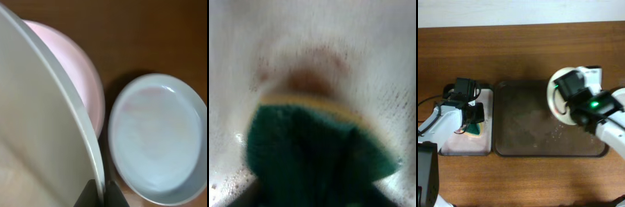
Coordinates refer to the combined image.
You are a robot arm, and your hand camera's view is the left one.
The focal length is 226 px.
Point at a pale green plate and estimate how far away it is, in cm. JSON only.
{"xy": [162, 148], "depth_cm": 33.5}
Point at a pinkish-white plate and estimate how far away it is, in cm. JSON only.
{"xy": [84, 75], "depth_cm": 28.9}
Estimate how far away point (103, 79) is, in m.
0.325
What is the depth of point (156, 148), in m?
0.330
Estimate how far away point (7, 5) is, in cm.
29.8
